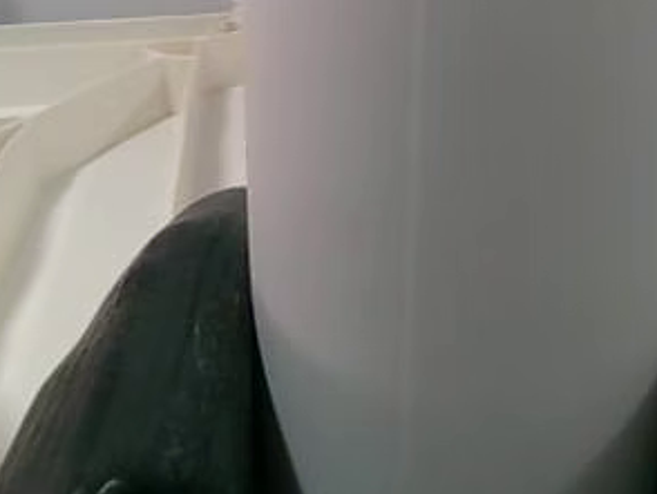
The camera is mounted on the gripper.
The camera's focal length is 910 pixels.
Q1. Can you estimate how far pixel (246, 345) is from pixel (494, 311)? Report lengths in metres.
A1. 0.020

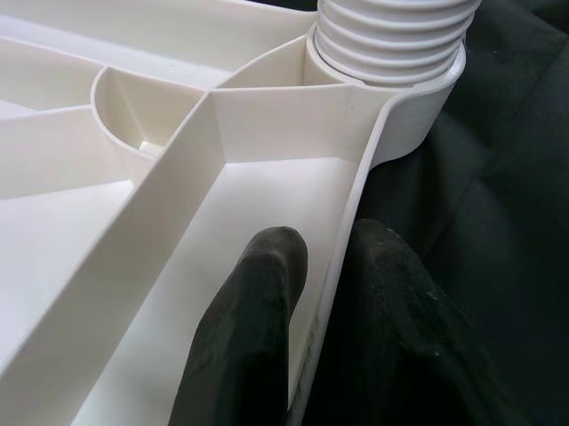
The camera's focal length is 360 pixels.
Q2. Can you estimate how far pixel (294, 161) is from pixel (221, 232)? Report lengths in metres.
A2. 0.045

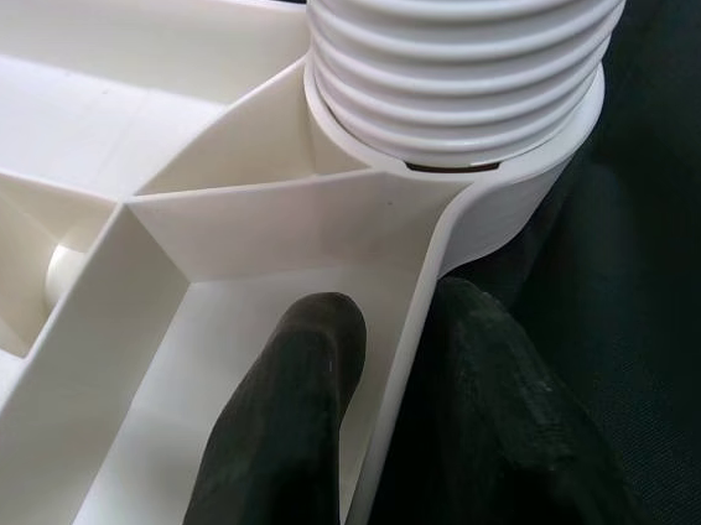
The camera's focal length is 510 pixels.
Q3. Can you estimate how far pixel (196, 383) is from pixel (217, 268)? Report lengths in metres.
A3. 0.030

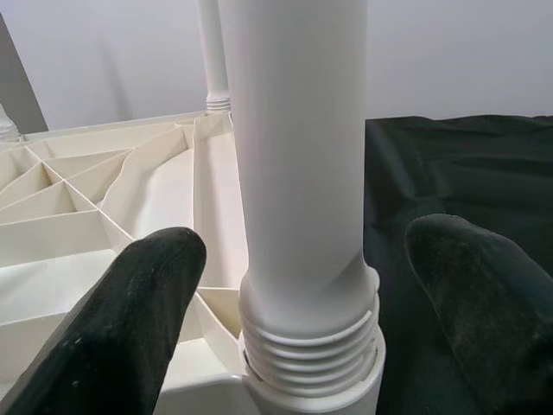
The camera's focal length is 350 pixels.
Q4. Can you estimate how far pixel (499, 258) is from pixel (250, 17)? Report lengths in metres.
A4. 0.068

